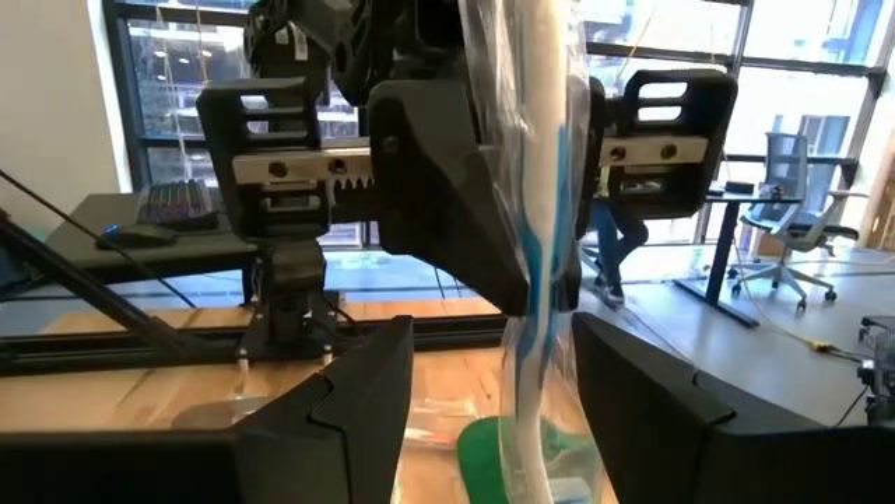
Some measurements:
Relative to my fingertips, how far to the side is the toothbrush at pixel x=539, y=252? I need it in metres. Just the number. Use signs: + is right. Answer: 0.008
